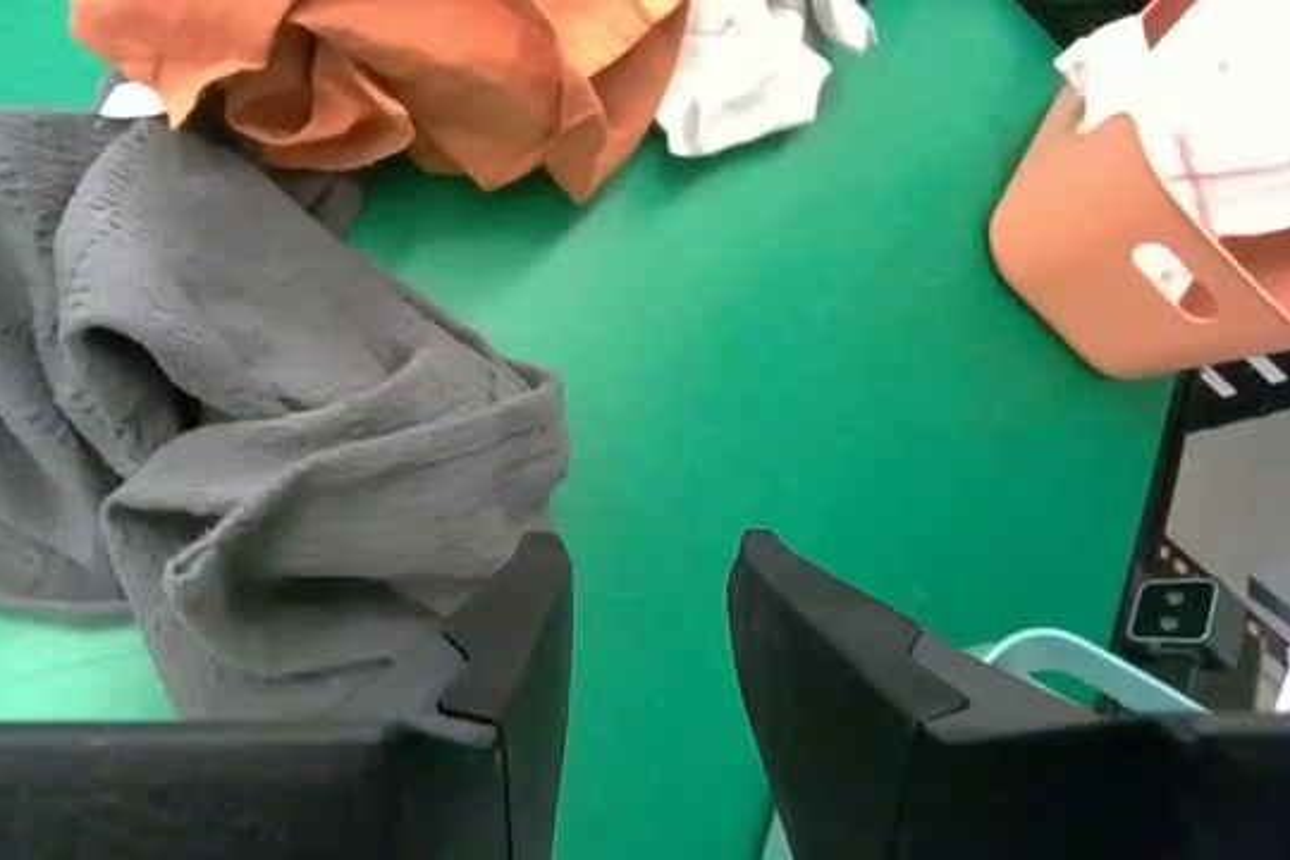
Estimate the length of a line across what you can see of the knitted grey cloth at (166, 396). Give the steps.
True size ≈ 18.7 cm
Edge pixels: (71, 618), (262, 175)
Size in the image = √((262 − 71)² + (618 − 175)²) = 482 px
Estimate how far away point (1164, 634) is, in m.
0.449
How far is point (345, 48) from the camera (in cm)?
27.9
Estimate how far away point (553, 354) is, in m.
0.383
